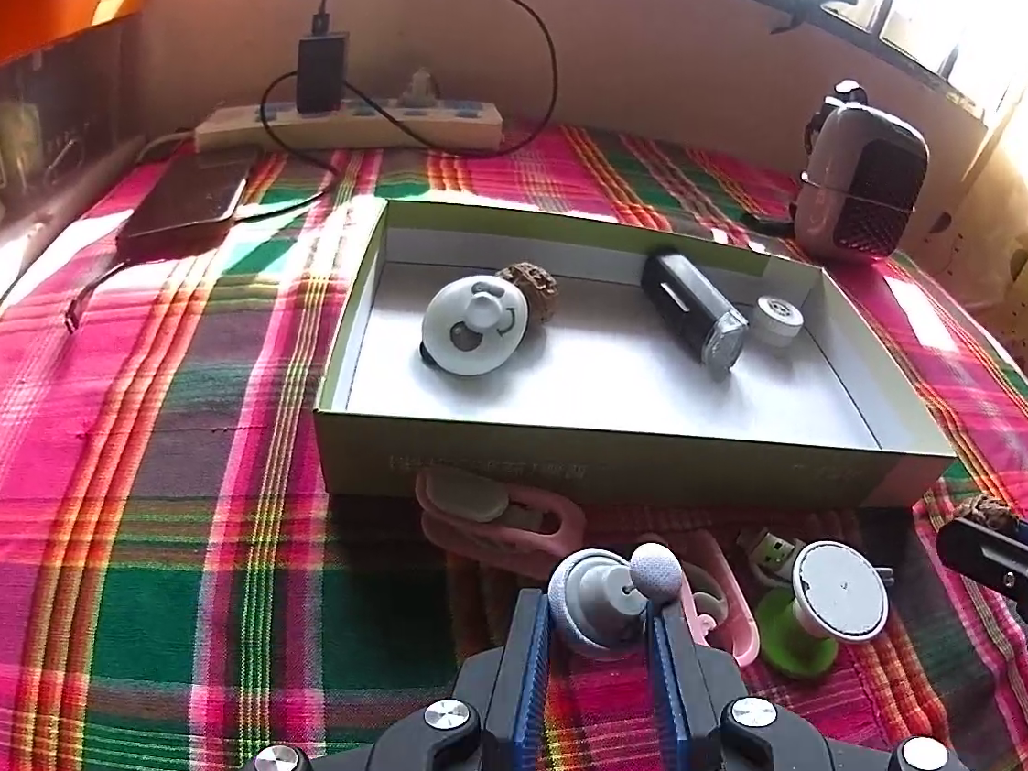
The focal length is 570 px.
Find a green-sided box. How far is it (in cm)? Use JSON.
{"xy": [614, 472], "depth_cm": 17.5}
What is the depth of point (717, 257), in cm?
28.1
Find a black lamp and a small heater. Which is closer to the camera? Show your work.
Black lamp: at (692, 307), depth ≈ 24.7 cm
Small heater: at (866, 188), depth ≈ 35.5 cm
Depths: 24.7 < 35.5
Answer: black lamp
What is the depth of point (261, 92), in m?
0.387
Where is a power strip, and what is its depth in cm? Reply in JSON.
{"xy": [349, 124], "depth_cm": 34.6}
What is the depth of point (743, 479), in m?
0.188
